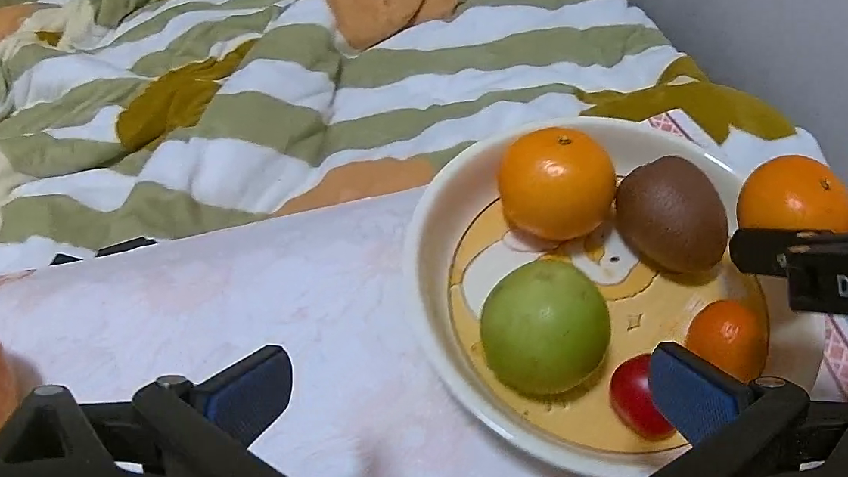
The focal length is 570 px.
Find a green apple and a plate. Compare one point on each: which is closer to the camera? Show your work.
Green apple: at (545, 327), depth ≈ 20.6 cm
Plate: at (429, 254), depth ≈ 25.0 cm
Depths: 20.6 < 25.0
Closer to the camera: green apple
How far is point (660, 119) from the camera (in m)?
0.38
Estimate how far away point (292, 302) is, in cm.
25.7
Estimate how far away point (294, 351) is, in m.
0.24
